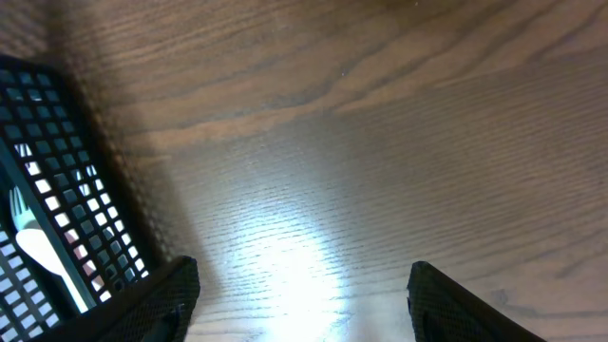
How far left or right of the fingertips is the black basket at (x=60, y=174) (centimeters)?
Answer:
16.8cm left.
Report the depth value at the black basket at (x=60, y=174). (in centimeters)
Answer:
Around 21.2cm.
